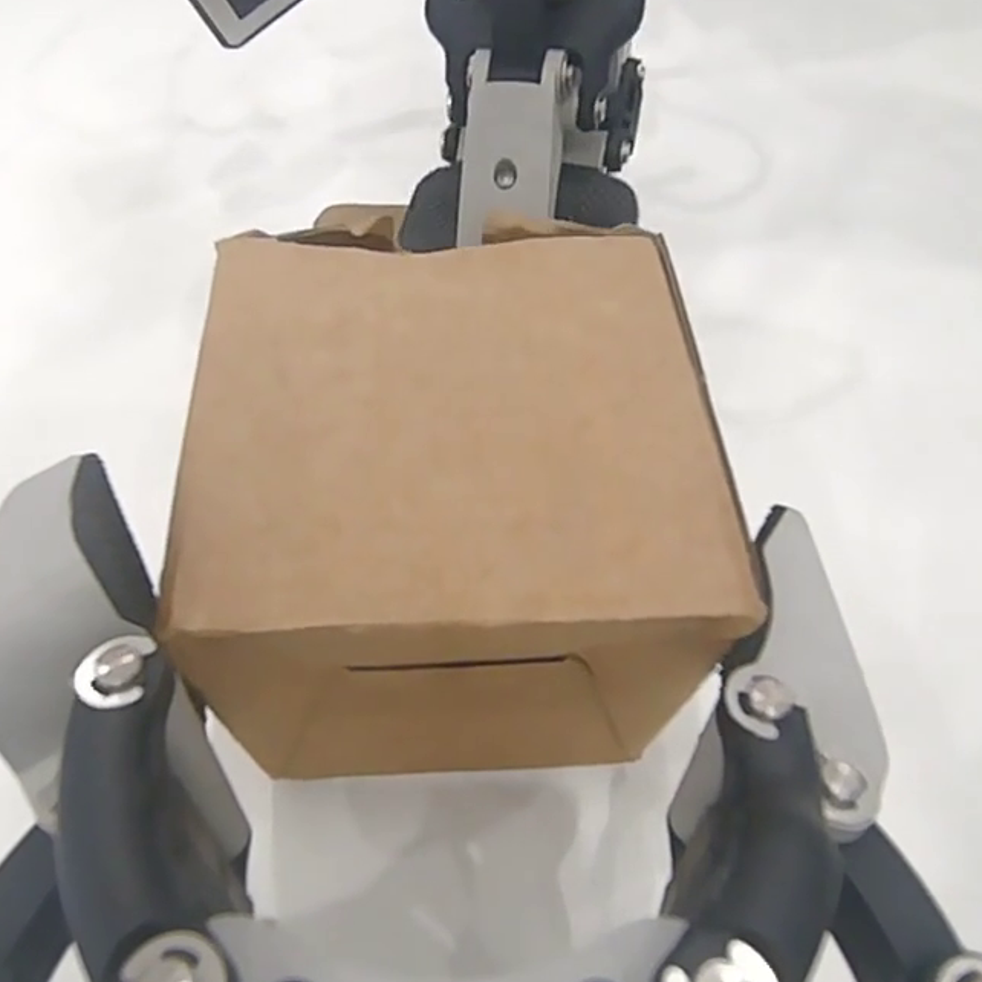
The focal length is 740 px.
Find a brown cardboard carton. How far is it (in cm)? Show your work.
Pixel: (456, 533)
Opposite edges: (174, 500), (729, 473)
Size in the image = sqrt((729 - 174)^2 + (500 - 473)^2) = 556 px
Actual size: about 7.6 cm
Distance = focal length * actual size / size in the image = 740 * 7.6 / 556 = 10.1 cm
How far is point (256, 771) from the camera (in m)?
0.161
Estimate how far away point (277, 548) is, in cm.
9.5
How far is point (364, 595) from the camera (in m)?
0.091
